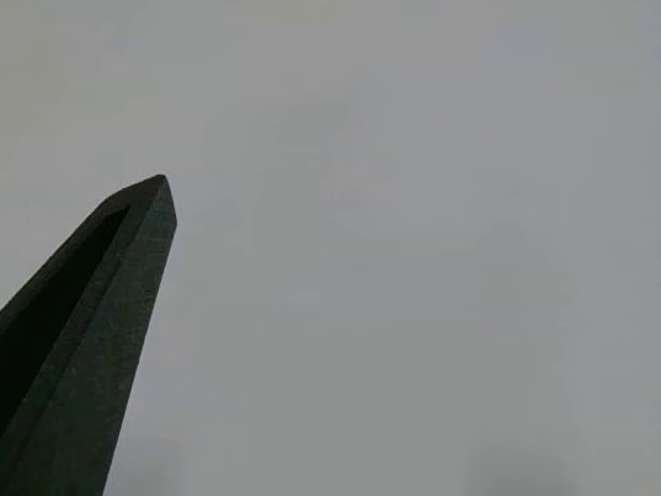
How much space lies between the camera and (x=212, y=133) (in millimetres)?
350

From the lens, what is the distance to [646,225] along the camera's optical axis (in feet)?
0.98

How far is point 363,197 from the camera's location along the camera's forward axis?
12.42 inches

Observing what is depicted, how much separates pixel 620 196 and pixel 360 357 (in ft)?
0.45

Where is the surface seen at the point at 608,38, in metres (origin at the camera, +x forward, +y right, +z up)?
(0.418, 0.151, 0.113)

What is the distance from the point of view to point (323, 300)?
0.27 meters

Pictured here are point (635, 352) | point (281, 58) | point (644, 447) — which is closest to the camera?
point (644, 447)

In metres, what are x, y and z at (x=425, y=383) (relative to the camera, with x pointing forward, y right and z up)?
(0.243, 0.029, -0.041)

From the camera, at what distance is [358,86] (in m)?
0.38

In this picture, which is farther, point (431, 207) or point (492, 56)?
point (492, 56)

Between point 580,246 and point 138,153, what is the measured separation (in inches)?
7.19

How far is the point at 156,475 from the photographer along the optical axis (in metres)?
0.22

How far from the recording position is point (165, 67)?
1.294 ft

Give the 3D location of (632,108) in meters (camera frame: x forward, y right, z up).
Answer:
(0.365, 0.143, 0.066)

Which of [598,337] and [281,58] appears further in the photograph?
[281,58]

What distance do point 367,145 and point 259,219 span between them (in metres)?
0.07

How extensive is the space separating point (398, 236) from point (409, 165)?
0.154ft

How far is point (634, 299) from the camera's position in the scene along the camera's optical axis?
26.8cm

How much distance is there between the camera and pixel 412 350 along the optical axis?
253 mm

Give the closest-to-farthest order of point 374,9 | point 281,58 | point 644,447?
point 644,447
point 281,58
point 374,9

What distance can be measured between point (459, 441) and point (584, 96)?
213 millimetres

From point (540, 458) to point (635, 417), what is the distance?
34 millimetres

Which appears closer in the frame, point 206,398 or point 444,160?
point 206,398
